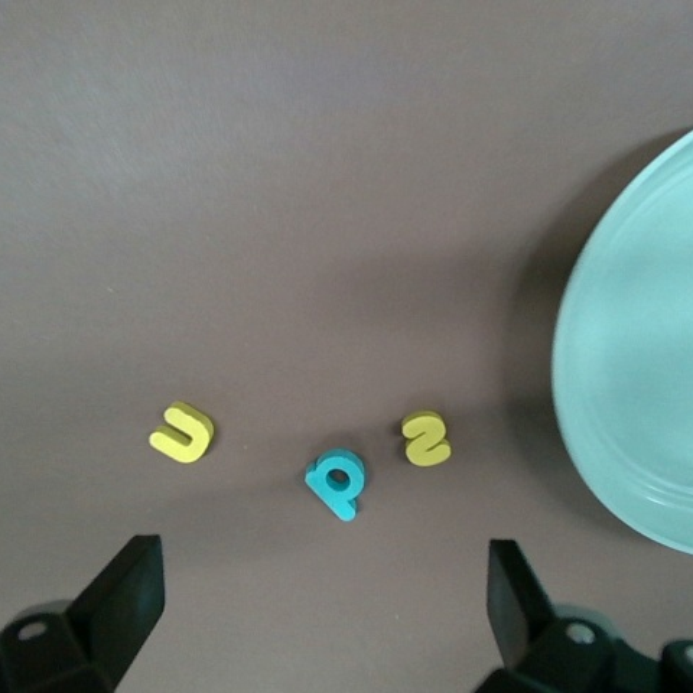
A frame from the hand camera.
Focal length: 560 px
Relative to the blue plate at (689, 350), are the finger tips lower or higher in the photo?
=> lower
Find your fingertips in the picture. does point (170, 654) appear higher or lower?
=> lower
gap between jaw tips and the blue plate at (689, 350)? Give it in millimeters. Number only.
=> 184
